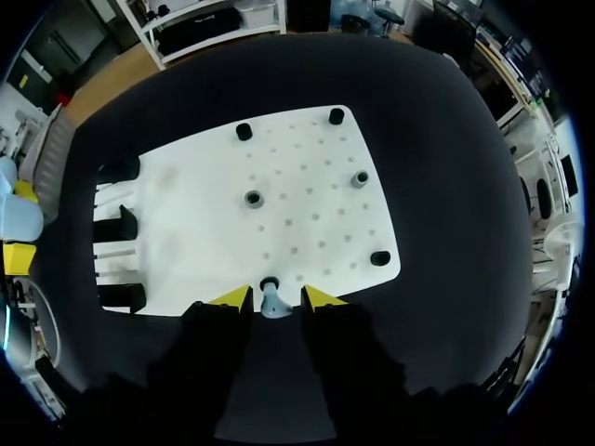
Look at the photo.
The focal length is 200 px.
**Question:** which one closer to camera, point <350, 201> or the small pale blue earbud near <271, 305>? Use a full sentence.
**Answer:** Out of point <350, 201> and the small pale blue earbud near <271, 305>, closest to the camera is the small pale blue earbud near <271, 305>.

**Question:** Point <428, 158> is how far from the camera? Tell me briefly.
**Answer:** Point <428, 158> appears at a camera distance of 0.153 m.

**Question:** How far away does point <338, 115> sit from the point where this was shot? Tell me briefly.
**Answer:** The distance from the camera to point <338, 115> is 0.147 m.

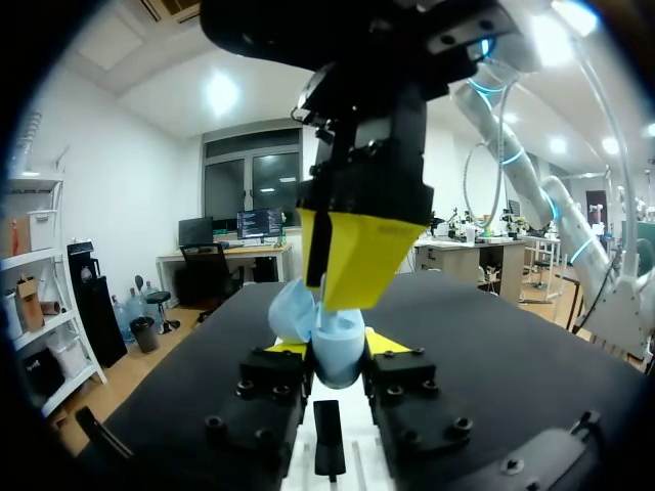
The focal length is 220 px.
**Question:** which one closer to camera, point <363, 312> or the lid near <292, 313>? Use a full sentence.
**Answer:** Out of point <363, 312> and the lid near <292, 313>, closest to the camera is the lid near <292, 313>.

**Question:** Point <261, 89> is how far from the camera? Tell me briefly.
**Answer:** Point <261, 89> appears at a camera distance of 1.766 m.

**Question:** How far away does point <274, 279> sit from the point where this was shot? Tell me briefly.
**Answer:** The distance from the camera to point <274, 279> is 2.173 m.

